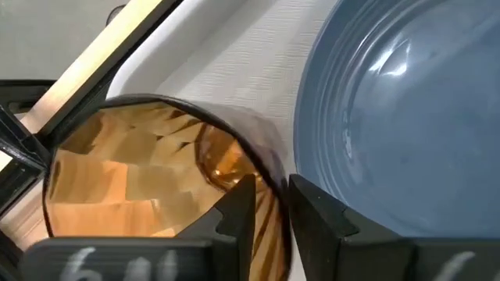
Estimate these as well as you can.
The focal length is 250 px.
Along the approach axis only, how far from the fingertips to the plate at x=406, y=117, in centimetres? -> 7.1
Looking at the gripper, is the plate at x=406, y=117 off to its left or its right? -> right
